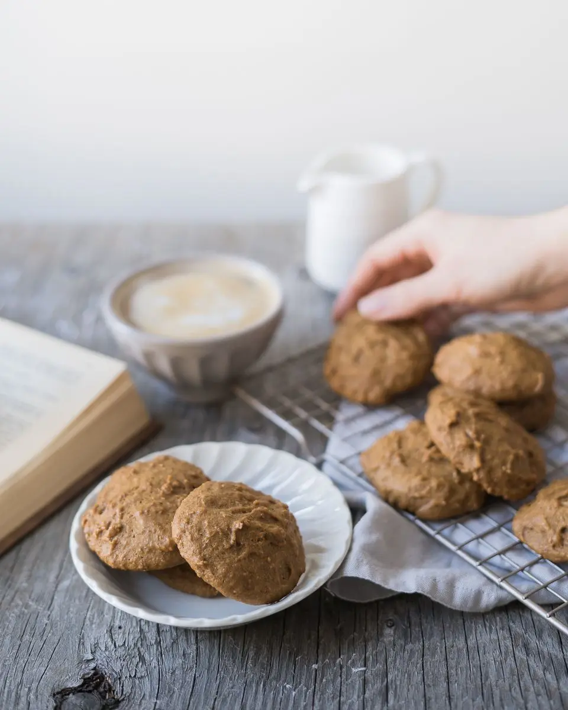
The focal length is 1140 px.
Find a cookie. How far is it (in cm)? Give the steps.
Location: (240, 542)
Endpoints: (184, 499), (297, 583)
Size in the image = √((297 − 184)² + (583 − 499)²) = 141 px
Physical size ≈ 7.4 cm
Depth = focal length × physical size ÷ size in the image = 1140 × 7.4 ÷ 141 = 59.8 cm
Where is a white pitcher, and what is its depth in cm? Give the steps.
Location: (357, 205)
Endpoints: (306, 267), (402, 153)
Size in the image = √((402 − 306)² + (267 − 153)²) = 149 px
Physical size ≈ 12.0 cm
Depth = focal length × physical size ÷ size in the image = 1140 × 12.0 ÷ 149 = 91.8 cm
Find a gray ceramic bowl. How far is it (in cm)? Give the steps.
Location: (194, 354)
Endpoints: (107, 324), (270, 338)
Size in the image = √((270 − 107)² + (338 − 324)²) = 164 px
Physical size ≈ 11.2 cm
Depth = focal length × physical size ÷ size in the image = 1140 × 11.2 ÷ 164 = 77.9 cm
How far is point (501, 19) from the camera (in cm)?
117.8
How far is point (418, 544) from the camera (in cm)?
66.8
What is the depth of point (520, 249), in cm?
76.4
